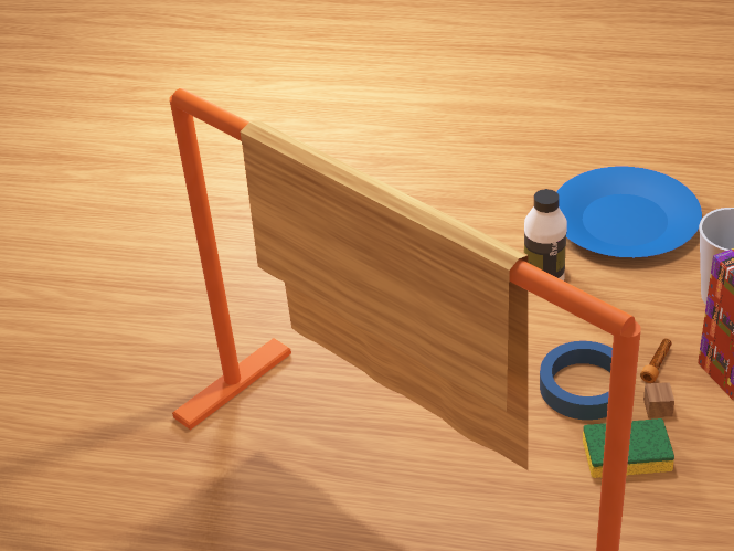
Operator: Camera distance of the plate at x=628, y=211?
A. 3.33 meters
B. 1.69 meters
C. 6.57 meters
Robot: B
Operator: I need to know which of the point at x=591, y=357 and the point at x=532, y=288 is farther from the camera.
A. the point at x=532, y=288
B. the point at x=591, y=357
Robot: B
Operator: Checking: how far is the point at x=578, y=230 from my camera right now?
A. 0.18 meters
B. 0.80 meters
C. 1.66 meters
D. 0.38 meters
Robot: C
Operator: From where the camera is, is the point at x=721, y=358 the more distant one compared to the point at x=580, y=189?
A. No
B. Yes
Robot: A
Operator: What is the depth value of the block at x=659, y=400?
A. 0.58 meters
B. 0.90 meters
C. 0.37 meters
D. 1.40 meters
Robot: D
